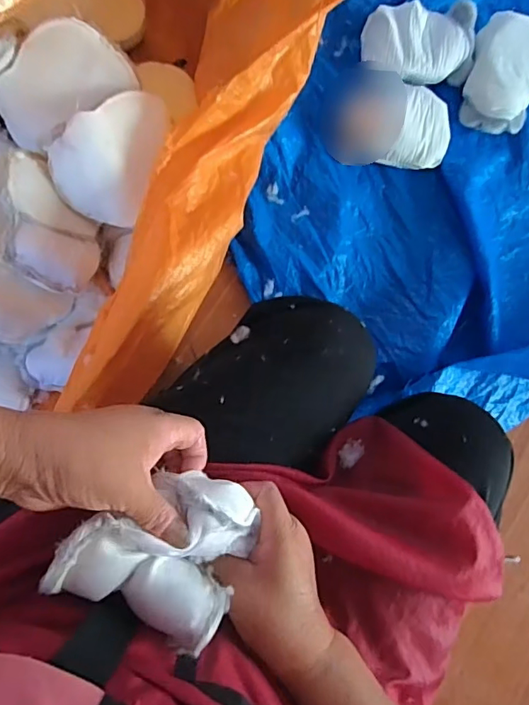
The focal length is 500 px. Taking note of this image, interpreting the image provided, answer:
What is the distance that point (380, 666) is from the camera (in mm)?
376

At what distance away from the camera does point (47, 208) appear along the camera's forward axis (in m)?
0.646

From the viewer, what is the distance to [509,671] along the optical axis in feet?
2.480

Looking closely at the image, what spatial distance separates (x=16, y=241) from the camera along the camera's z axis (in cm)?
61.9

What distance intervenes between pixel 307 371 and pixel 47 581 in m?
0.238

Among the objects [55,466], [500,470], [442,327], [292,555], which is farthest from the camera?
[442,327]

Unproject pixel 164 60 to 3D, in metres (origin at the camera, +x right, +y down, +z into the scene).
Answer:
(-0.151, -0.445, 0.780)

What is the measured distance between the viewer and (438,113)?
0.772 metres

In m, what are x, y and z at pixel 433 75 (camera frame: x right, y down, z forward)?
(0.272, -0.444, 0.793)

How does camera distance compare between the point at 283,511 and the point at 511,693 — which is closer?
the point at 283,511

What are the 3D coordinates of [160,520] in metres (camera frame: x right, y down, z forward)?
(-0.064, 0.104, 0.310)

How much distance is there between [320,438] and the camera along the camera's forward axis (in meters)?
0.437

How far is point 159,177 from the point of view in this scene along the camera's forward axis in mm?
633

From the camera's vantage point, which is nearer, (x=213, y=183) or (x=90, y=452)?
(x=90, y=452)

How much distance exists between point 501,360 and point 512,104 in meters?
0.412

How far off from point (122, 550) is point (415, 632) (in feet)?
0.830

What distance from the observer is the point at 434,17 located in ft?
2.539

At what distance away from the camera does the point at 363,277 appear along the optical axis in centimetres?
79.9

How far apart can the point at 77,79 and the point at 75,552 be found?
0.593m

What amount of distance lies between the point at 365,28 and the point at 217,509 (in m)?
0.793

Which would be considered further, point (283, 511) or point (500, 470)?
point (500, 470)

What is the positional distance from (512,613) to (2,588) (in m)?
0.771

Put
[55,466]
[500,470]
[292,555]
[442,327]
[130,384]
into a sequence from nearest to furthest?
[55,466] → [292,555] → [500,470] → [130,384] → [442,327]
